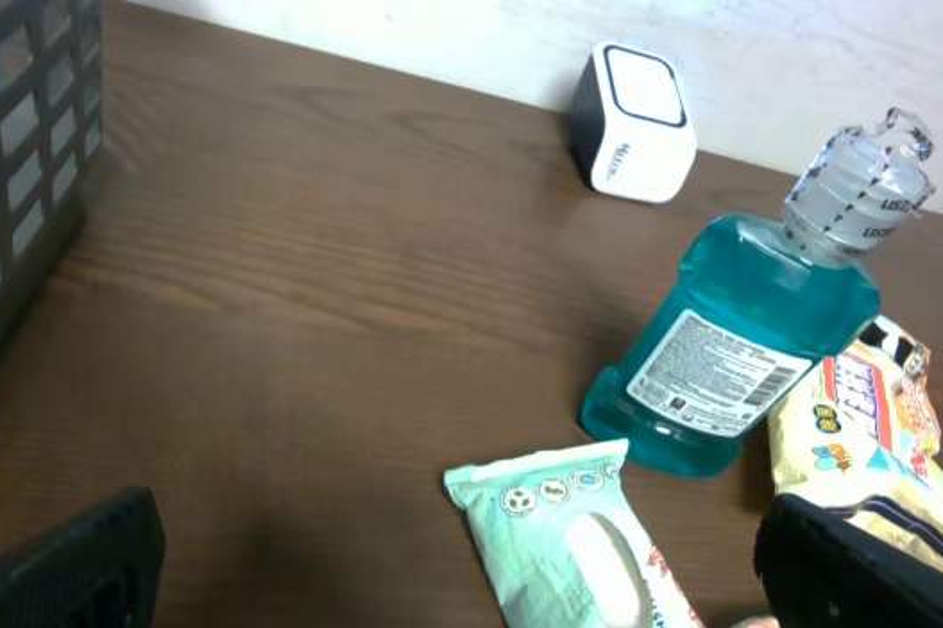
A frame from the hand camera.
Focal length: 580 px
Given the gripper's current pointing direction, how far ahead of the fingertips is the blue mouthwash bottle?
132 millimetres.

Please say whether the blue mouthwash bottle lies to the right of the robot's hand.
Yes.

I want to point straight at the green packet. In my camera view, up or down?
Down.

Question for the scene: gripper goes 170 millimetres ahead in its facing direction — is the green packet still beyond it?
No.

lateral delta fingertips to the green packet
Right by 39 millimetres.

